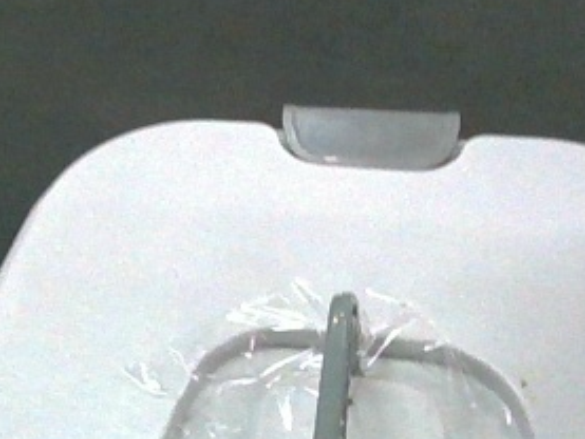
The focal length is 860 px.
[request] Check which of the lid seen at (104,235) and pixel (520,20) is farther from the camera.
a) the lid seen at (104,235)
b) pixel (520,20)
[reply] b
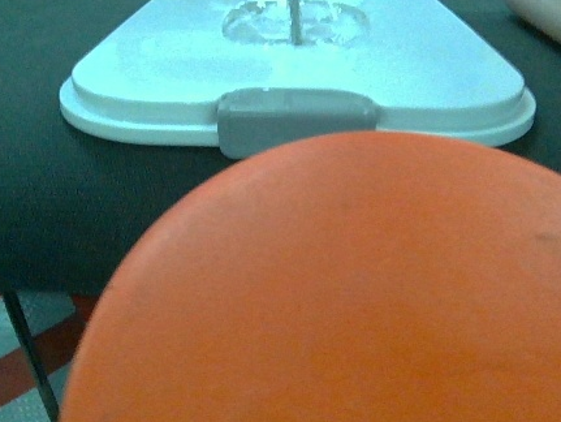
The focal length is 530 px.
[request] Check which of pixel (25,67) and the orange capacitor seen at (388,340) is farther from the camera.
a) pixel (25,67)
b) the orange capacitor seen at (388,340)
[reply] a
